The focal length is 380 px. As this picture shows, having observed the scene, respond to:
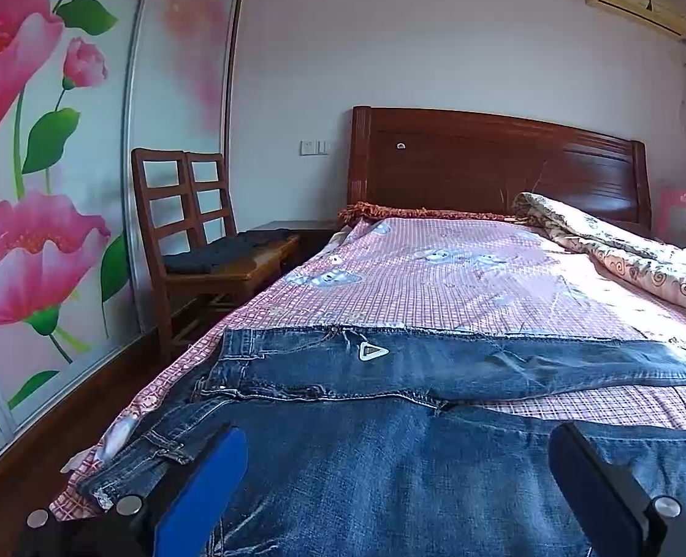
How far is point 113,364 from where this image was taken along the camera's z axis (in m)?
1.227

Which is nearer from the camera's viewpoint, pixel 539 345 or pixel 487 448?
pixel 487 448

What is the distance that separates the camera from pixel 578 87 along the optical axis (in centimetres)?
170.0

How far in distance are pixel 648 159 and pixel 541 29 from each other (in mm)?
1040

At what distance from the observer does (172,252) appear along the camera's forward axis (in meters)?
1.353

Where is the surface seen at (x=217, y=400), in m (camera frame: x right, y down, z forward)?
(-0.125, 0.115, 0.342)

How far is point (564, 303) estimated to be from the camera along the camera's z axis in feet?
2.270

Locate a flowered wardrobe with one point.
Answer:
(16, 190)

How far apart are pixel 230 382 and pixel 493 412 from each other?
0.273 meters

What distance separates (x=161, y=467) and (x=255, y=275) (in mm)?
897

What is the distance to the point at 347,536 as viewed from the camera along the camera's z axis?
0.203 metres

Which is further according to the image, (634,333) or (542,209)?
(542,209)

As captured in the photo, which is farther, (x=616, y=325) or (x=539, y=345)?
(x=616, y=325)

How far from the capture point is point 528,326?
57.0 cm

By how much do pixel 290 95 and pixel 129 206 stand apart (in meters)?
1.120

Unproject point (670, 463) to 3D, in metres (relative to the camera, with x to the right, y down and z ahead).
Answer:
(0.299, 0.164, 0.217)

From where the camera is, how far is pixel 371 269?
3.065ft

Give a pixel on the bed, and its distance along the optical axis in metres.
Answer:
(458, 282), 0.850 metres

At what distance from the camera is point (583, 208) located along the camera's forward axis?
1779mm
